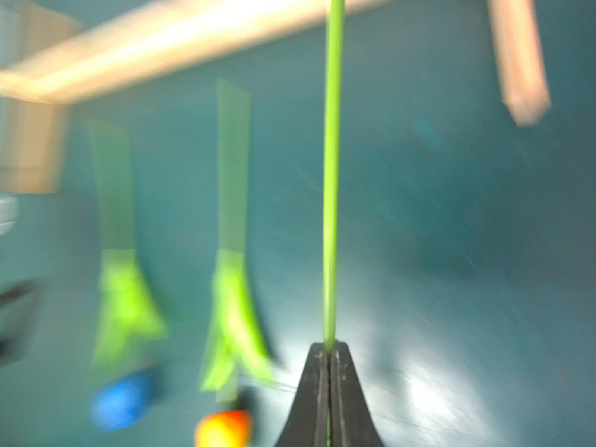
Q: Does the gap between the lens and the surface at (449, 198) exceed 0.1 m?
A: Yes
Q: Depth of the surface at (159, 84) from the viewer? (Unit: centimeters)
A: About 34.2 cm
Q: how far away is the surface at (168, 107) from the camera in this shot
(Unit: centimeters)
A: About 32.9 cm
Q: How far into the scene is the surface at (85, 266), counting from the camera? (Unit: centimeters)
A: About 35.1 cm
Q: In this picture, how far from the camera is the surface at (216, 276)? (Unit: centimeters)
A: About 26.3 cm
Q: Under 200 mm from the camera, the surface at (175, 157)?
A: No
